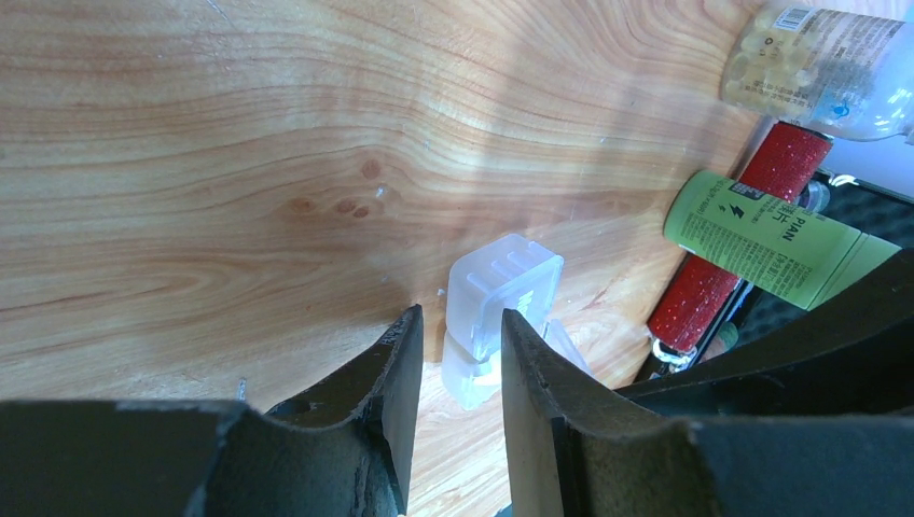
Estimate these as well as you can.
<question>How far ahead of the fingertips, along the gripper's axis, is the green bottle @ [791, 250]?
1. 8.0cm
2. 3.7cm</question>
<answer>1. 8.0cm</answer>
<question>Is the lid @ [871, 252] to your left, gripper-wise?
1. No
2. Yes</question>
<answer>1. No</answer>
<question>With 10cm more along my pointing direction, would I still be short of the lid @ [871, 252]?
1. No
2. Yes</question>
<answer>1. No</answer>
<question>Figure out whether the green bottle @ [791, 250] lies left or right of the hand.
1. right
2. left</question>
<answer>1. right</answer>
